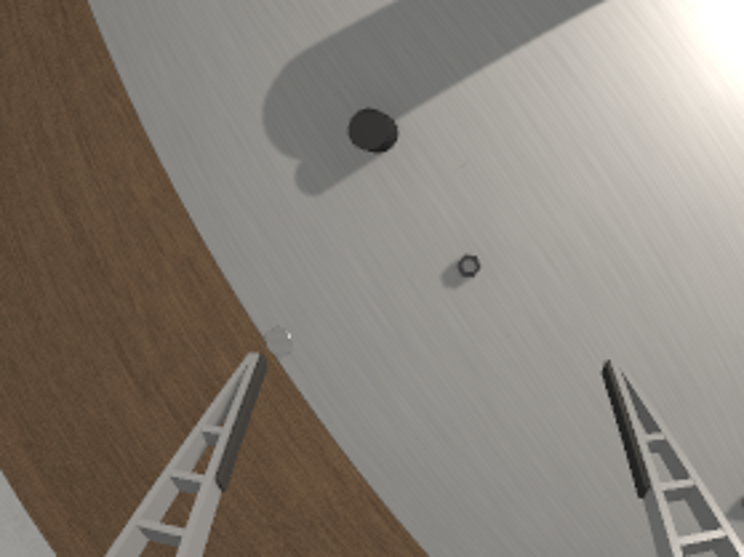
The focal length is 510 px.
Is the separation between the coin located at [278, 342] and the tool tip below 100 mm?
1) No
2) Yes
1) No
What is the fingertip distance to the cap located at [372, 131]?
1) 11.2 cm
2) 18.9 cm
2) 18.9 cm
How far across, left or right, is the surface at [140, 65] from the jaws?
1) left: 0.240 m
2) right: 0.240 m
1) left: 0.240 m
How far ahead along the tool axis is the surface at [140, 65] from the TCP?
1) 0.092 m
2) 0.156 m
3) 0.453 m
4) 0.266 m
4) 0.266 m
